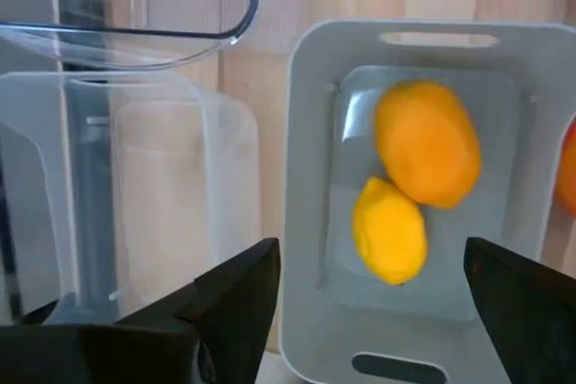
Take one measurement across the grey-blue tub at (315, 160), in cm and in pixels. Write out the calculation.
True size ~ 13.9 cm
Edge pixels: (285, 200), (550, 206)
Size in pixels = sqrt((550 - 285)**2 + (206 - 200)**2) = 265 px
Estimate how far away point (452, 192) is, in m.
0.20
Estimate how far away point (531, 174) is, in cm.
20.0
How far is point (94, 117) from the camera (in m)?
0.27
